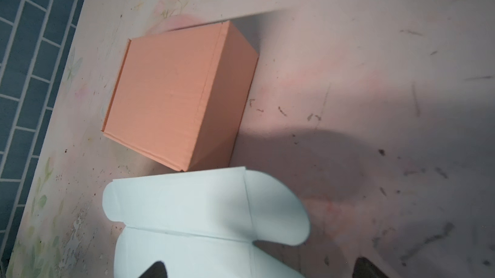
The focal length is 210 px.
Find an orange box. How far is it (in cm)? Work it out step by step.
Location: (178, 101)
Edge pixels: (160, 163), (199, 26)
Apparent span = sqrt((199 - 160)**2 + (163 - 26)**2) = 142 px
Physical span ~ 10.2 cm
Depth = focal length * physical span / apparent span = 210 * 10.2 / 142 = 15.1 cm
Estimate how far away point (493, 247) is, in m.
0.09
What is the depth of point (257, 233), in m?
0.12
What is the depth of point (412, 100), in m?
0.11
